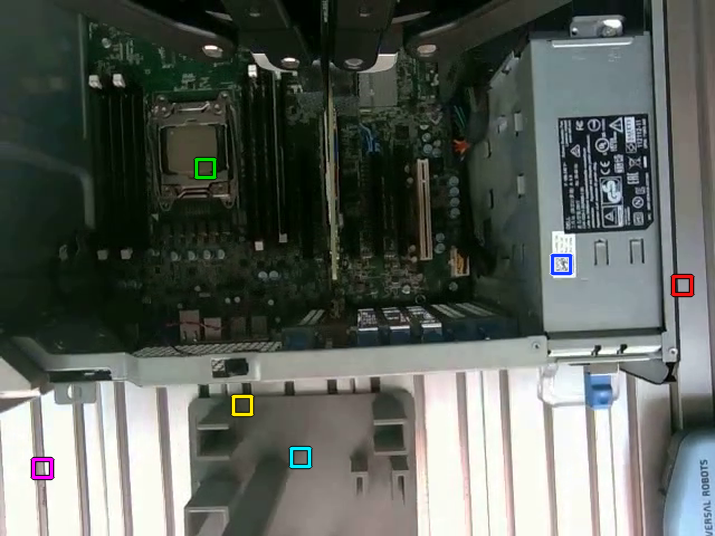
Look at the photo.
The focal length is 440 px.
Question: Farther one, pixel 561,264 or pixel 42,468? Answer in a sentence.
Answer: Pixel 42,468 is deeper.

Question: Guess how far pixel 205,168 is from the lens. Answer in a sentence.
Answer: Its depth is about 38.3 cm.

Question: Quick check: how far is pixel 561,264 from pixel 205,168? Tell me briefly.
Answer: approx 29.3 cm

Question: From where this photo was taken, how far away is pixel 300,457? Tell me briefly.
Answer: About 40.5 cm.

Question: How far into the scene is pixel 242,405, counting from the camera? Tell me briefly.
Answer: Depth: 40.6 cm.

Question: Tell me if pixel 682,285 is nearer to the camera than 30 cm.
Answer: No

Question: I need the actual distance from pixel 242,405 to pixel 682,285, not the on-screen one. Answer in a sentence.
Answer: The distance is about 42.1 cm.

